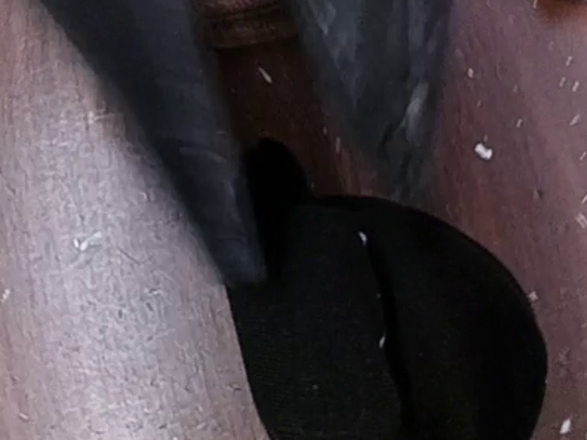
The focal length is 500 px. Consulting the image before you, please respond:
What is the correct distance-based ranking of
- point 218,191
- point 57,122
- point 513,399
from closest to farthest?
point 218,191 < point 513,399 < point 57,122

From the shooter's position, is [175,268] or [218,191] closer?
[218,191]

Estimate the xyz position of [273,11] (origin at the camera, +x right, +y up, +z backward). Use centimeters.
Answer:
(-0.6, 5.4, -12.4)

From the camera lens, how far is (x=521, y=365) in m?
0.102

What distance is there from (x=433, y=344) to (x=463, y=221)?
0.124 ft

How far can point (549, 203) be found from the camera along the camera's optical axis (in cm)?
12.2

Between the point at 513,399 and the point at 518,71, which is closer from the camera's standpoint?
the point at 513,399

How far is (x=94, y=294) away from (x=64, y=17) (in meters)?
0.080

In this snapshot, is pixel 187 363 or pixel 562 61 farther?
pixel 562 61

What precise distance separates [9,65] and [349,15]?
10.0 cm

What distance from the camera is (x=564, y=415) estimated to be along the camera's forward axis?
0.109 m

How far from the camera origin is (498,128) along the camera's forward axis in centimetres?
12.7

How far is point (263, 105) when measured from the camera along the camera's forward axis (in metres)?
0.124

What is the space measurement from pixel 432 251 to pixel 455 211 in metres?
0.023

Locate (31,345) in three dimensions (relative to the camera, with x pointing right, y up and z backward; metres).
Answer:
(-0.062, -0.030, -0.107)

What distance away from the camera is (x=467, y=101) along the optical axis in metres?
0.128

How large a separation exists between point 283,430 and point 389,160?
0.164 feet

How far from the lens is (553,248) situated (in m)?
0.119

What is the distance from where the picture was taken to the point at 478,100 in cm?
12.8

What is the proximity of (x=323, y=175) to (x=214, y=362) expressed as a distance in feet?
0.166

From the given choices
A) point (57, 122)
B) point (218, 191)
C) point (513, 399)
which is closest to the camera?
point (218, 191)

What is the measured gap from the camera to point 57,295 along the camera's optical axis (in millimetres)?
110

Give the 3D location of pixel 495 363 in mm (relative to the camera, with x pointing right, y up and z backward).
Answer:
(42, -31, -98)
